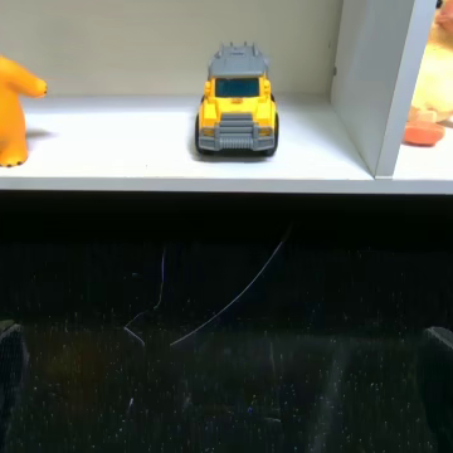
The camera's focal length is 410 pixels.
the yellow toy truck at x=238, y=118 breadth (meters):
0.055
